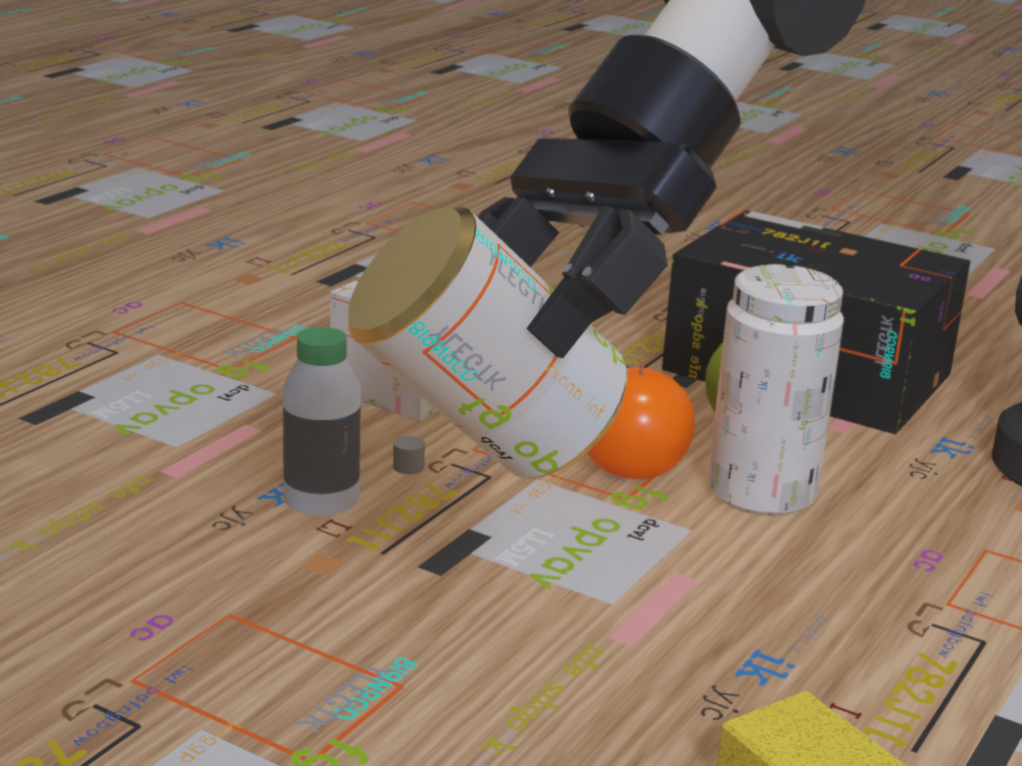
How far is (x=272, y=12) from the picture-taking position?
2305 millimetres

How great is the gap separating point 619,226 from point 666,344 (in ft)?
1.777

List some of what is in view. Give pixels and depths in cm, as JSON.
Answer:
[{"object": "cap", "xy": [408, 455], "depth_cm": 106.4}, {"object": "jar", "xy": [775, 389], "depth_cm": 100.0}]

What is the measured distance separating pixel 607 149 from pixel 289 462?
368mm

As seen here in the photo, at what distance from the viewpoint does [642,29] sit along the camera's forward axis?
91.60 inches

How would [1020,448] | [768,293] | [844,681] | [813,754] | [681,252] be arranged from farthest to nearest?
[681,252] > [1020,448] > [768,293] > [844,681] > [813,754]

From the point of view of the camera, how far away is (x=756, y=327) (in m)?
0.991

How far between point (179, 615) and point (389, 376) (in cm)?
29.0

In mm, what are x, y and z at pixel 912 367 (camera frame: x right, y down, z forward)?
(282, -11, 1151)

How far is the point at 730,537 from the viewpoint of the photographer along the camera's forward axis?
3.333ft

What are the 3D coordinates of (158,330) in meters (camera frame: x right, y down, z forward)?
(-0.272, -0.040, 1.263)

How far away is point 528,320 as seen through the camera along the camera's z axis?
68.9 cm

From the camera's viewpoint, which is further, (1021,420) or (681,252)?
(681,252)

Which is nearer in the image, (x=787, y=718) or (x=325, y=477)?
(x=787, y=718)

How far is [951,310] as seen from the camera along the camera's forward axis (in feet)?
3.970

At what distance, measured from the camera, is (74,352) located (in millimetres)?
1218

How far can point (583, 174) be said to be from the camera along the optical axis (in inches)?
28.58

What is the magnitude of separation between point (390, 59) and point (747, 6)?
140.4 centimetres
